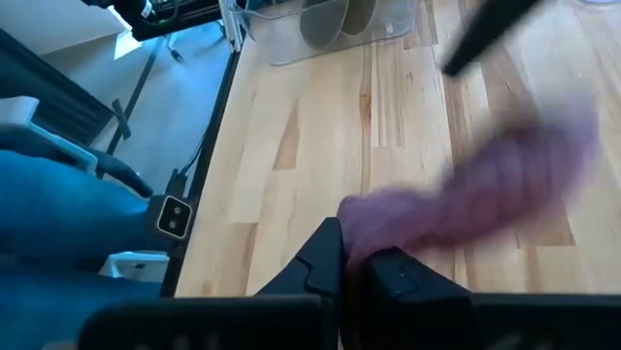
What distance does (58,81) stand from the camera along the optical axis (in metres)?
1.83

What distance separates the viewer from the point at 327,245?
0.08 metres

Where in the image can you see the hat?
(466,198)

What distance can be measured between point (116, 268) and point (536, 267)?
1.49 meters

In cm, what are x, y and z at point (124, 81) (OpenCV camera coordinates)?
(-145.4, -71.5, 236.3)

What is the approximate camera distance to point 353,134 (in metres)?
0.40

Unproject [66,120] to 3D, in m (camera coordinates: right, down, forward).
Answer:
(-1.497, -0.333, 1.863)

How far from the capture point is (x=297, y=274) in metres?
0.07

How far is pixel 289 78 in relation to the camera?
1.583 feet

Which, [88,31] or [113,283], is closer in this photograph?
[113,283]

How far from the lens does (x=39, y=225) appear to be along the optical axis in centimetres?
63.0

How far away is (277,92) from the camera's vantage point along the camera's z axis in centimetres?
47.5

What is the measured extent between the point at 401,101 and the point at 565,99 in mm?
170

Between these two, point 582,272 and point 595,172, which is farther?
point 595,172

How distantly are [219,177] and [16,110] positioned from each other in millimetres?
830

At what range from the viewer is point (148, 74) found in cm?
228.9

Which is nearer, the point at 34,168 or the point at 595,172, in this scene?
the point at 595,172

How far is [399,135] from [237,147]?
22.5 cm
